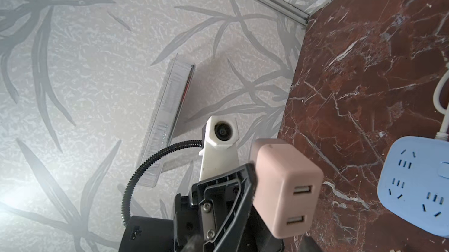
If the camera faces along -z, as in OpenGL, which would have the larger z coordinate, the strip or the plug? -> the plug
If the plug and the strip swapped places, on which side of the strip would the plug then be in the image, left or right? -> right
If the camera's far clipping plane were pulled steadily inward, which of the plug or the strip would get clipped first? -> the strip
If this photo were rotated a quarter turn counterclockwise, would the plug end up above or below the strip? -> below
